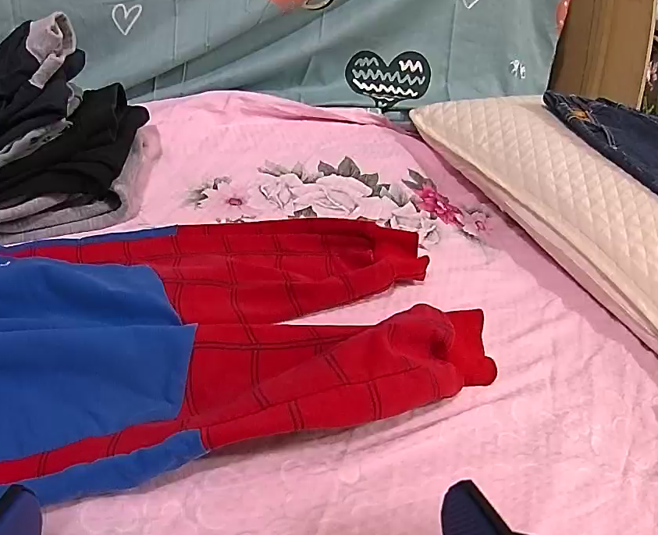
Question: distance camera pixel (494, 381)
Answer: 35.2 centimetres.

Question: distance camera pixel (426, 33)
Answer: 73.2 centimetres.

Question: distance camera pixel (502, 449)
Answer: 29.3 centimetres.

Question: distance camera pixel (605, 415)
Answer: 33.6 centimetres.

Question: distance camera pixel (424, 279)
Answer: 43.9 centimetres.

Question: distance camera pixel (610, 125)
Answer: 56.2 centimetres.

